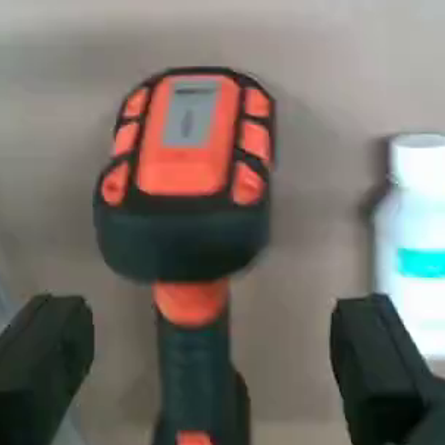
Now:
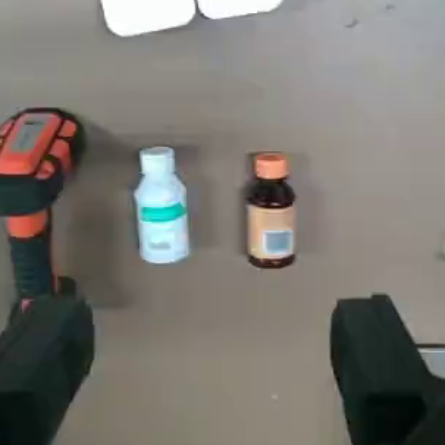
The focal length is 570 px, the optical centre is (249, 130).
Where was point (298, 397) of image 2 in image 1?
out of view
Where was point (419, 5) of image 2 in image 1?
out of view
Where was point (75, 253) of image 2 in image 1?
[247, 326]
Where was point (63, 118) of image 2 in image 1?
[241, 82]
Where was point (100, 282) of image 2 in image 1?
[289, 375]
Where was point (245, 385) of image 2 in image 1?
out of view
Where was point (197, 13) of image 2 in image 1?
out of view
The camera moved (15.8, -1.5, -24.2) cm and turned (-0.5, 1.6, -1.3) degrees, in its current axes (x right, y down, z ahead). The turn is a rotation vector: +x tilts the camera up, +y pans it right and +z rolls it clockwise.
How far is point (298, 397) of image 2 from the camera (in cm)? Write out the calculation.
In image 1: out of view, so can't triangulate
Depth ~ 59.0 cm
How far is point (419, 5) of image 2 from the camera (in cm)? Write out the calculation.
In image 1: out of view, so can't triangulate
Depth ~ 49.2 cm
